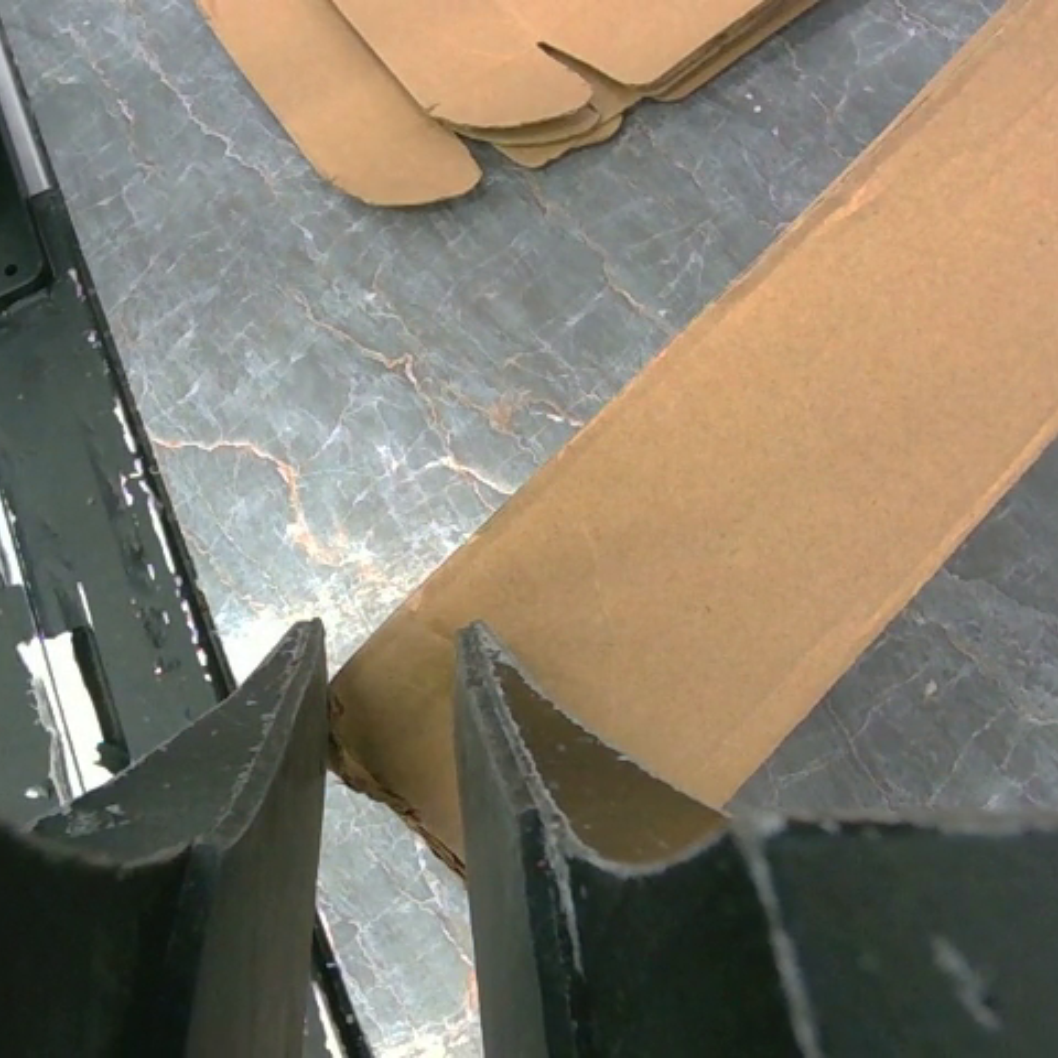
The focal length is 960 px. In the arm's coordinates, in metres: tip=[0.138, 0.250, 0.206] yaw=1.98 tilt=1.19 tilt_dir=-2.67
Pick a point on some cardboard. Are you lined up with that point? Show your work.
Cardboard: at (699, 560)
Where the gripper would land if it went straight down: (393, 642)
Gap right in the picture ~ 0.049 m
Gap up in the picture ~ 0.013 m
Picture right, in the arm's axes = (cos(yaw), sin(yaw)) = (cos(1.98), sin(1.98)) = (-0.398, 0.917)
Picture up, in the arm's axes = (-sin(yaw), cos(yaw)) = (-0.917, -0.398)
Move = gap right * picture right + gap up * picture up = 0.049 * (-0.398, 0.917) + 0.013 * (-0.917, -0.398) = (-0.031, 0.040) m
New position = tip + move = (0.138, 0.250) + (-0.031, 0.040) = (0.107, 0.290) m
Distance to move = sqrt((-0.031)**2 + 0.040**2) = 0.051 m
Lined up (within 0.02 m)? 0.051 >= 0.02, so no
